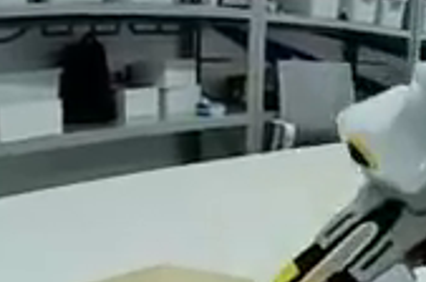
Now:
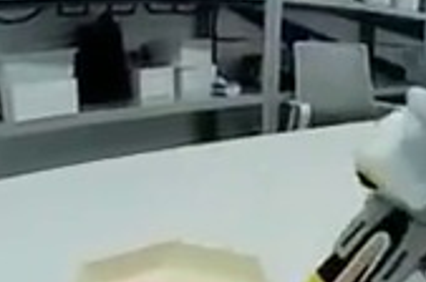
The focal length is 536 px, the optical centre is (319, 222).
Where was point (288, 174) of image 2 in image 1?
[275, 194]
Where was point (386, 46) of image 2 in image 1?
[369, 64]
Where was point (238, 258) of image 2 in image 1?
[231, 280]
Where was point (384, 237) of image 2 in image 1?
moved
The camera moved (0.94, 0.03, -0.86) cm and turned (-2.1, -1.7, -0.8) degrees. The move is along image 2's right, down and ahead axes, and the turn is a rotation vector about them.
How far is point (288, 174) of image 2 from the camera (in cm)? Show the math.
Match in image 1: (275, 194)
Lens distortion: small
With the camera's turn undone = (275, 194) rotated by (2.1, 1.7, 0.8) degrees = (291, 174)
Disparity in x = 291 − 288 = 3 px, too small to triangulate
Estimated depth ≈ 106.4 cm
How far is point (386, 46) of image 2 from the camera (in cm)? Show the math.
Match in image 1: (369, 64)
Lens distortion: too large to triangulate
Estimated depth ≈ 423.4 cm
